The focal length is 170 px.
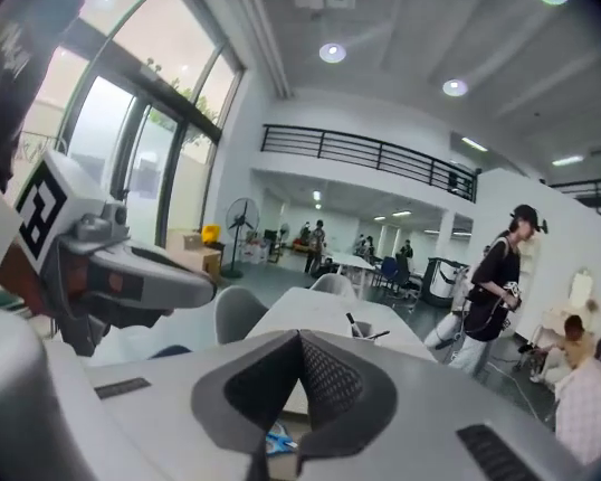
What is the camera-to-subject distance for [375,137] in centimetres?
350.4

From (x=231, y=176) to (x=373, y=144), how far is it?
10.728ft

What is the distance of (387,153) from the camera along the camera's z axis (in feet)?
11.47

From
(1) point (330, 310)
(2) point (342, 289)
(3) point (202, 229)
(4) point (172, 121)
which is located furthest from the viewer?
(3) point (202, 229)

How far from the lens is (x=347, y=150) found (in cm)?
363.5

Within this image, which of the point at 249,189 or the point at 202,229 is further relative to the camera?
the point at 249,189

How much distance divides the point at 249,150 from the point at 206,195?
1.53 meters

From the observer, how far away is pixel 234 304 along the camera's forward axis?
2.055 ft

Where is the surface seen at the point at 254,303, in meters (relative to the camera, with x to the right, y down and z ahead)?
(-0.218, 0.294, 0.739)

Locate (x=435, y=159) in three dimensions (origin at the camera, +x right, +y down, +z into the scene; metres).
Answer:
(3.242, -2.007, 3.218)

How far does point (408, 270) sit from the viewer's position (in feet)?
8.26

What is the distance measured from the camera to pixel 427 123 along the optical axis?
10.551 feet

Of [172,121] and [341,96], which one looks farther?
[341,96]

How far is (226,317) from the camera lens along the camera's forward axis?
0.58 meters

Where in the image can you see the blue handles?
[276, 437]

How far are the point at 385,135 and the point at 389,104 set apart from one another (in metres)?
0.96

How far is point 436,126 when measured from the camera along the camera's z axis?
317.3 centimetres

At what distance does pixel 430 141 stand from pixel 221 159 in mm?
4843
